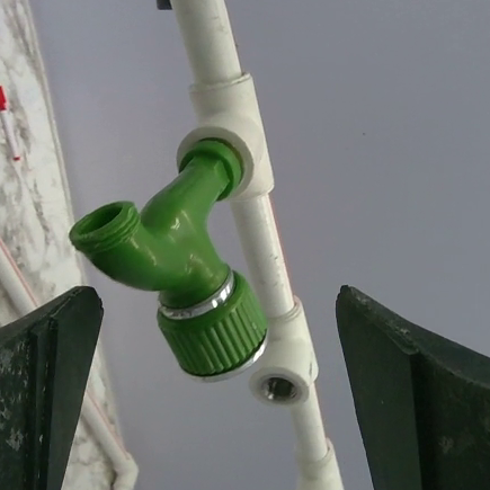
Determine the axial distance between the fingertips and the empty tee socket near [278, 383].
Counting only the direction the gripper points, the empty tee socket near [278, 383] is ahead of the jaw tips by 0.026 metres.
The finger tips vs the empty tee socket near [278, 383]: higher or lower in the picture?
In the picture, the finger tips appear higher than the empty tee socket near [278, 383].
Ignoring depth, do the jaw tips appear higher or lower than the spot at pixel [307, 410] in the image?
In the image, the jaw tips appear higher than the spot at pixel [307, 410].
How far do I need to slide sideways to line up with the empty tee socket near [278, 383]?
The lateral offset of the empty tee socket near [278, 383] from the gripper fingertips is 0.036 metres right.
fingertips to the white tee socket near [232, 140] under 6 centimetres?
no
